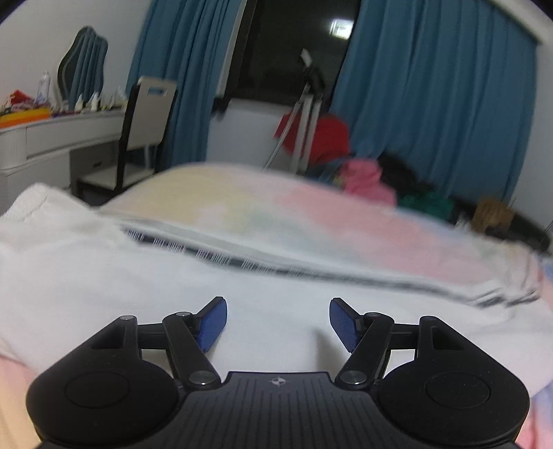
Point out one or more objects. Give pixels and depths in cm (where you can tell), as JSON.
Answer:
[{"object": "white garment", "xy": [138, 263]}, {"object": "pastel bed", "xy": [311, 214], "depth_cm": 54.2}]

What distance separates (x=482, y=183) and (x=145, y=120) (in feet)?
7.457

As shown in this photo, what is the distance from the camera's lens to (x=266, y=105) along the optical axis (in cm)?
159.3

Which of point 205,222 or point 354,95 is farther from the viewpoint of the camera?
point 354,95

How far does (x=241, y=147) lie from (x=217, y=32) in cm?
88.8

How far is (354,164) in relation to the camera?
144.1cm

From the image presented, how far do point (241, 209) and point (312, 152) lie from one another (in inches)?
39.23

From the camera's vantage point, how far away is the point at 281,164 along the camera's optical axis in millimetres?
1682

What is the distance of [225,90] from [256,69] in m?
0.278

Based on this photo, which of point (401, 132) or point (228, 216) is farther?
point (401, 132)

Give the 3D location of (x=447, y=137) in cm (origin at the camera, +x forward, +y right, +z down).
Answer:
(143.0, 117.3, -71.6)

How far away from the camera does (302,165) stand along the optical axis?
1.395 m

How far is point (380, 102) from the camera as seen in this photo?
143.8 cm

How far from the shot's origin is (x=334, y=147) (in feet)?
4.343

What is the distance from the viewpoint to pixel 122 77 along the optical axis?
4.521ft

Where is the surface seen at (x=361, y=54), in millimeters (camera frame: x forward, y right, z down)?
(1287, 528, -1194)

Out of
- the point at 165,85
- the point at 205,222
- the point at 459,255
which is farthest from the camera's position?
the point at 165,85

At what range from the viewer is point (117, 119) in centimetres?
109.9
